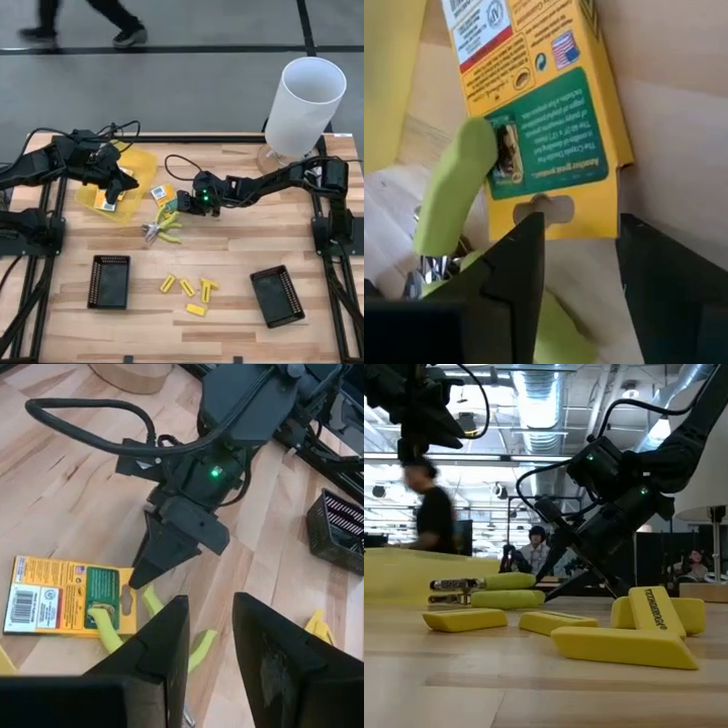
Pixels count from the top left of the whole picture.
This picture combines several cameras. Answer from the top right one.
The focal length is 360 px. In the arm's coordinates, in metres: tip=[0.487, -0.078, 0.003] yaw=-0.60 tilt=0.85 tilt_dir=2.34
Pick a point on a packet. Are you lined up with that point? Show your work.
Packet: at (537, 110)
Going straight down, the gripper lands at: (586, 225)
Error right in the picture ≈ -0.023 m
Error up in the picture ≈ 0.034 m
Picture right, in the arm's axes = (cos(yaw), sin(yaw)) = (cos(-0.60), sin(-0.60)) = (0.825, -0.565)
Picture up, in the arm's axes = (-sin(yaw), cos(yaw)) = (0.565, 0.825)
Move = error right × picture right + error up × picture up = -0.023 × (0.825, -0.565) + 0.034 × (0.565, 0.825) = (0.000, 0.041) m
Target = tip + move = (0.487, -0.078) + (0.000, 0.041) = (0.487, -0.037) m
Distance to move = √(0.000² + 0.041²) = 0.041 m
Lined up (within 0.02 m)? 0.041 ≥ 0.02, so no
